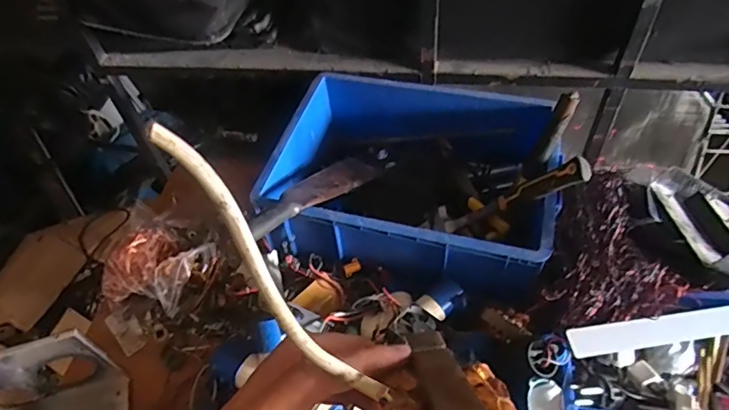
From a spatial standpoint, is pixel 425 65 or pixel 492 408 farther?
pixel 425 65

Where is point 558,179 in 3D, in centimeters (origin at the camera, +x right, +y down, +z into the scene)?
(29.3, -3.8, 76.2)

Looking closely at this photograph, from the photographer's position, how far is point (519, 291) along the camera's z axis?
2.725ft

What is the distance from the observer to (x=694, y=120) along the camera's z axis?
131.1 cm

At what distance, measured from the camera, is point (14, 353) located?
0.716m

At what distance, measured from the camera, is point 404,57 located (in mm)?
1020

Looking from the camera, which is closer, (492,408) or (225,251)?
(492,408)

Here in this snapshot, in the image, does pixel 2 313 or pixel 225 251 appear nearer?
pixel 225 251

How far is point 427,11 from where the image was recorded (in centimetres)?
92.6

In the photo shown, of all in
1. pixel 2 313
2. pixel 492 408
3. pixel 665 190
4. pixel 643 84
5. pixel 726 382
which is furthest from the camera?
pixel 2 313

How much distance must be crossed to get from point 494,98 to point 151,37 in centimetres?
71.2

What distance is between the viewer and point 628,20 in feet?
2.962

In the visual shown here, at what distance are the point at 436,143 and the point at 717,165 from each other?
0.877m

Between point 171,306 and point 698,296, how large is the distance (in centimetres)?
84.9

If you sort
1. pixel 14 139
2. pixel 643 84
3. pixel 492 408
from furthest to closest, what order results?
pixel 14 139
pixel 643 84
pixel 492 408

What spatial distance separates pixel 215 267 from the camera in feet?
3.059

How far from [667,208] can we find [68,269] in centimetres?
137.2

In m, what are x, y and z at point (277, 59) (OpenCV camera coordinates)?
(-0.186, -0.309, 1.072)

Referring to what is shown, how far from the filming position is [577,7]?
3.025 ft

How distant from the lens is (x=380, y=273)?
34.43 inches

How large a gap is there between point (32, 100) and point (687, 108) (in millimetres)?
2063

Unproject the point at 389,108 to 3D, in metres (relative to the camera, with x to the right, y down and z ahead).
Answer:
(0.052, -0.198, 1.033)

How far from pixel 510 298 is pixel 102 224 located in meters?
1.128
